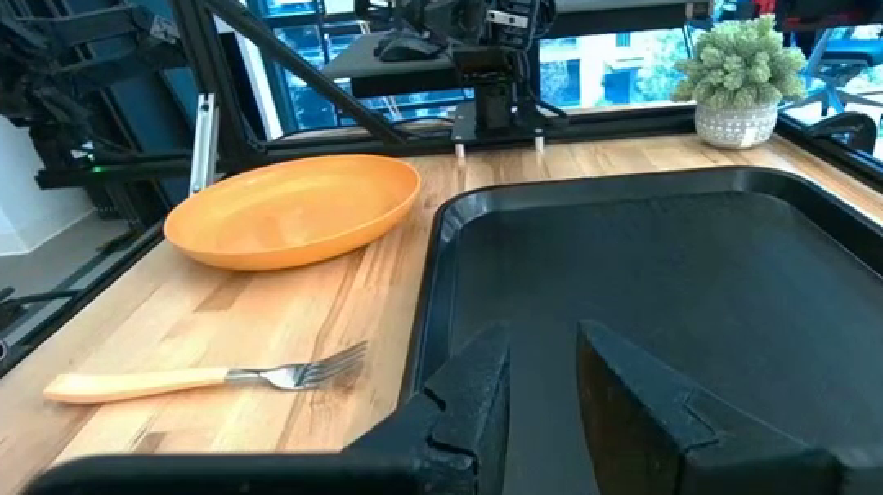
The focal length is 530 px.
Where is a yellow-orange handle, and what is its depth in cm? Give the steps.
Position in the image: (74, 387)
Edge pixels: (44, 390), (224, 382)
Size in the image = √((224 - 44)² + (390 - 382)²) = 180 px
Physical size ≈ 10.9 cm
Distance from the camera = focal length · physical size / size in the image = 530 · 10.9 / 180 = 32.1 cm
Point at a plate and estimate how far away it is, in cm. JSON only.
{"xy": [296, 211], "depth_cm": 58.2}
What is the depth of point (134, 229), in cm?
268.1
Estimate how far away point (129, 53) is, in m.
0.807
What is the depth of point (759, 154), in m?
0.632
